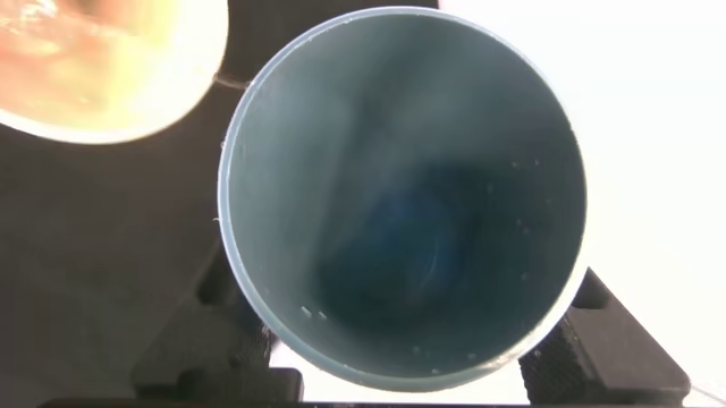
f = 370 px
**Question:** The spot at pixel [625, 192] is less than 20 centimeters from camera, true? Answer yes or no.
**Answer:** no

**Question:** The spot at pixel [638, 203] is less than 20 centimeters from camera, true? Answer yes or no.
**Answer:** no

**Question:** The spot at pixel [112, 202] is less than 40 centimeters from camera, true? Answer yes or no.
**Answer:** yes

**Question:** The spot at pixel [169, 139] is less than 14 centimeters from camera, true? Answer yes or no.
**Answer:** no

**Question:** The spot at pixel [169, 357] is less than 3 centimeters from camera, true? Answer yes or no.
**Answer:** no

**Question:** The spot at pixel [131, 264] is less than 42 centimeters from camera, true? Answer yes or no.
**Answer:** yes

